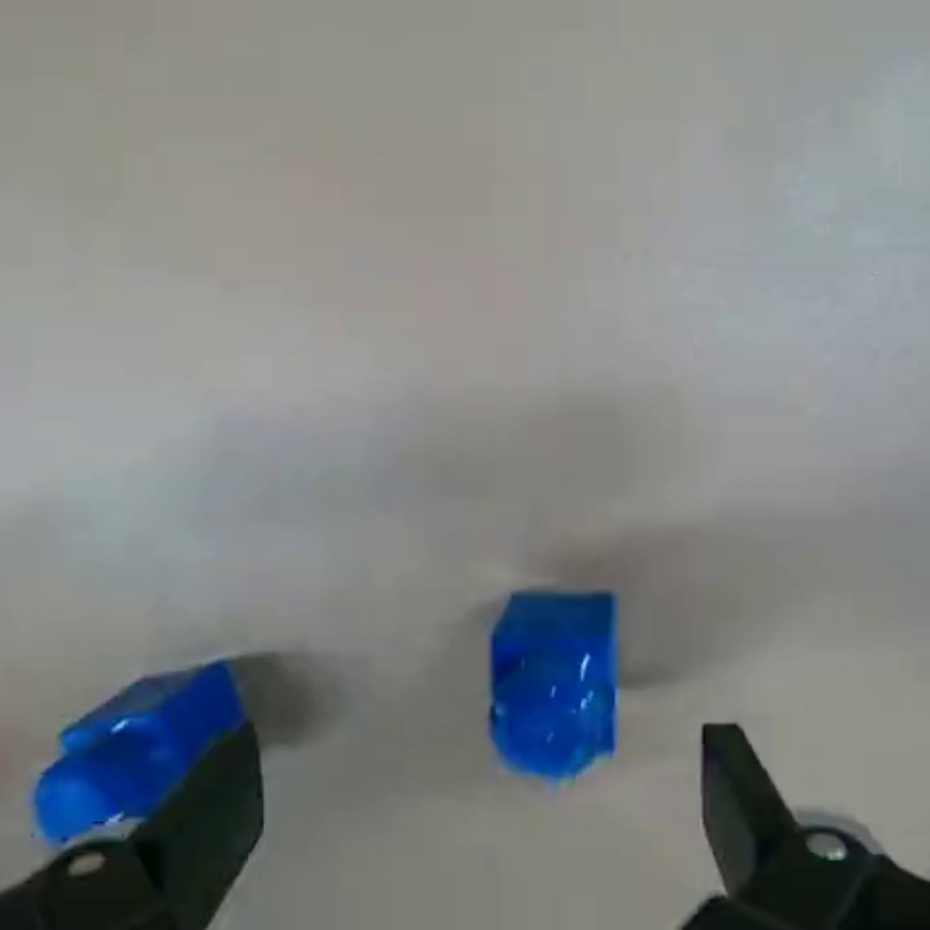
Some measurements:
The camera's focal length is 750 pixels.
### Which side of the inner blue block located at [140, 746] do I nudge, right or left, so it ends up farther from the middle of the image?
right

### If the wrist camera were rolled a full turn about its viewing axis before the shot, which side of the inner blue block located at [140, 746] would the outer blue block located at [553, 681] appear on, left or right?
right

